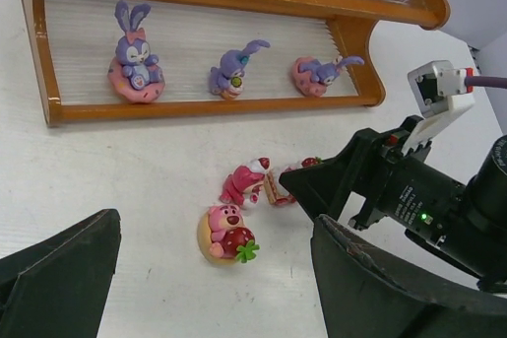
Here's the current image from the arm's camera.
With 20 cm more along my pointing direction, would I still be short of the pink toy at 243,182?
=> no
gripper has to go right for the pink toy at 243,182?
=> yes
